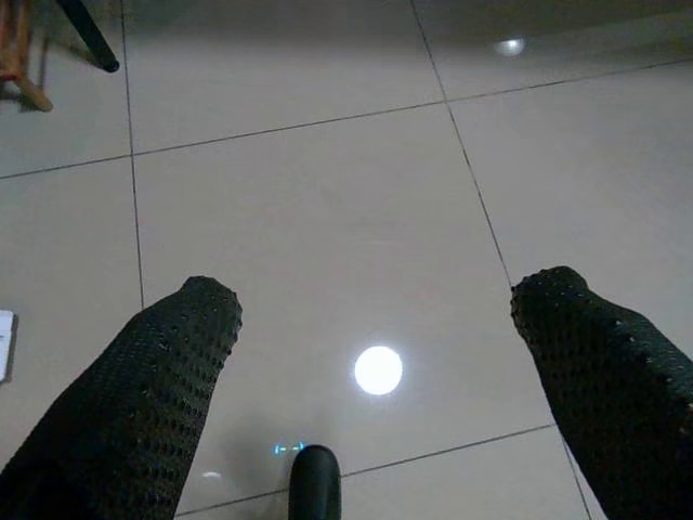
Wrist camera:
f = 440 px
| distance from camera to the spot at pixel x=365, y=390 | 62.6 cm |
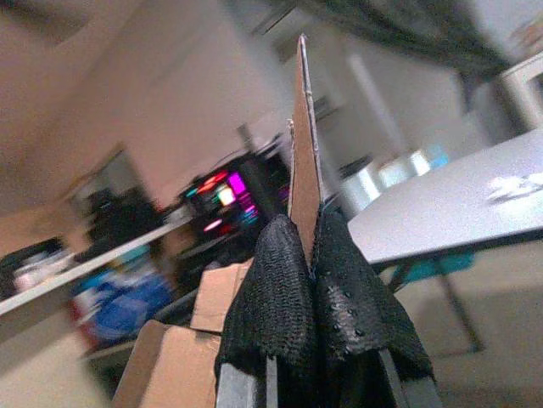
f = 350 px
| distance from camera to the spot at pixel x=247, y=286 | 6.9 cm |
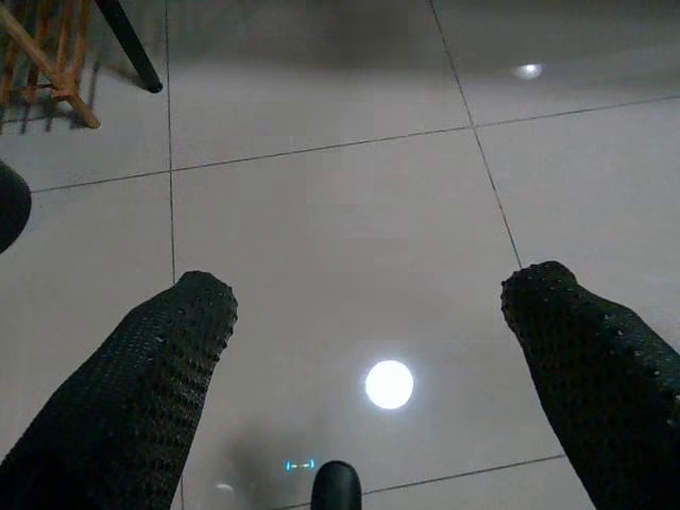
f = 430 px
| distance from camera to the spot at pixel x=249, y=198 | 75.2 cm |
